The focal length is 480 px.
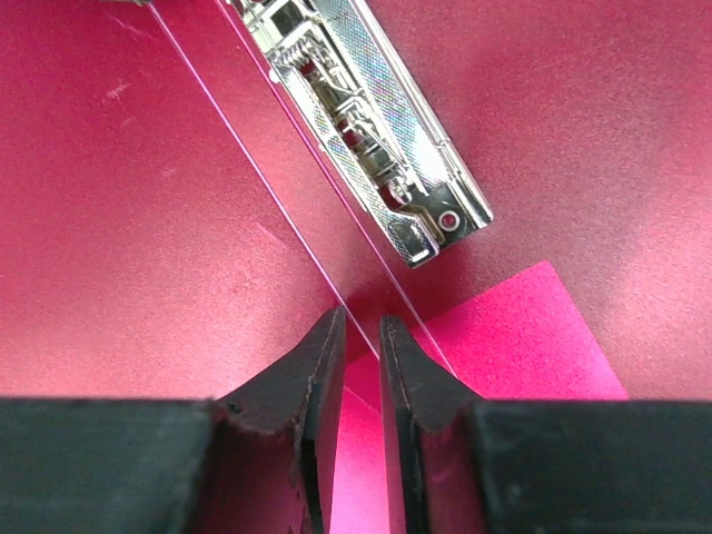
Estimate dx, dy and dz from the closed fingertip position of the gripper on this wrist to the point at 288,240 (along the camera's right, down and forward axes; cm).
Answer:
(-2.3, -2.6, 0.4)

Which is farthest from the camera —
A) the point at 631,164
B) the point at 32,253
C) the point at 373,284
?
the point at 32,253

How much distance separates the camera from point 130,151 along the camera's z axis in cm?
16.0

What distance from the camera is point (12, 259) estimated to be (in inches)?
7.26

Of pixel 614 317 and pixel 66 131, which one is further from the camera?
pixel 66 131

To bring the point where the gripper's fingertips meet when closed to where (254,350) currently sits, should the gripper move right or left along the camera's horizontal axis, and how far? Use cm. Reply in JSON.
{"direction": "left", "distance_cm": 3.6}

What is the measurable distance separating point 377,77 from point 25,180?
133 mm

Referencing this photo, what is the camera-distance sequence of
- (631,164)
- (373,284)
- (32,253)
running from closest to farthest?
1. (631,164)
2. (373,284)
3. (32,253)

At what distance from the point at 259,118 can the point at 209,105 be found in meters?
0.017

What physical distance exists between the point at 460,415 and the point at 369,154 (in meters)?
0.111

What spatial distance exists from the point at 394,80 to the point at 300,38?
2.9 centimetres

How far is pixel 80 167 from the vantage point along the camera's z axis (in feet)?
0.547

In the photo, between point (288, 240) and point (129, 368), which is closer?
point (288, 240)

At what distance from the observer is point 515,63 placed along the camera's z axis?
0.411ft

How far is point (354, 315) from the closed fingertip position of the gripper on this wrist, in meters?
0.006

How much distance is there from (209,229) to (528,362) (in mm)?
110

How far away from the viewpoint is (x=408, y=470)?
50 millimetres

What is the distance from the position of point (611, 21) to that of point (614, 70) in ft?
0.038

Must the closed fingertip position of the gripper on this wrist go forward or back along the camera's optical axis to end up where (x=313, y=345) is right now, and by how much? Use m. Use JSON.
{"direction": "back", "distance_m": 0.037}

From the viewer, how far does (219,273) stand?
163 mm

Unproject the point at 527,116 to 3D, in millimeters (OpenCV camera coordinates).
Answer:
(46, -40, 128)

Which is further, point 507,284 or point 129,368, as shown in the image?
point 129,368

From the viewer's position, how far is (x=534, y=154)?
0.130m

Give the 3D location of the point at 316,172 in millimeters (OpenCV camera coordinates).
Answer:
(-12, -28, 146)

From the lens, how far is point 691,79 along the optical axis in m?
0.116

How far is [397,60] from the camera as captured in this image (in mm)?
131

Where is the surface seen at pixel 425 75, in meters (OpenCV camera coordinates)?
(0.019, -0.053, 0.132)
